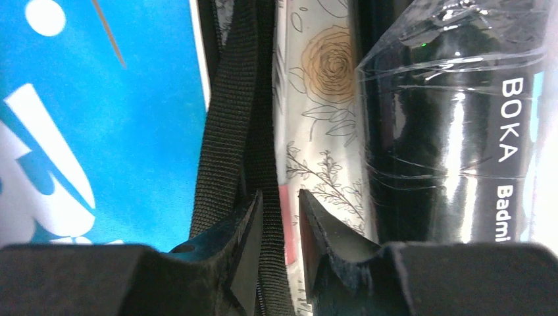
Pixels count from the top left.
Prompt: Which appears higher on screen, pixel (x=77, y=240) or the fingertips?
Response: the fingertips

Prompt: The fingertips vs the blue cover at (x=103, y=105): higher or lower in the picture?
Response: lower

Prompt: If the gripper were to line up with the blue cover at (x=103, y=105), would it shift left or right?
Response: left

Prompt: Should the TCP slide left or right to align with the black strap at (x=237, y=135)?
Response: left

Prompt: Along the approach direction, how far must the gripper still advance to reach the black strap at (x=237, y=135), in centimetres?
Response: 0.9

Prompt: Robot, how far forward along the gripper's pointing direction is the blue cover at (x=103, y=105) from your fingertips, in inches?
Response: 1.1

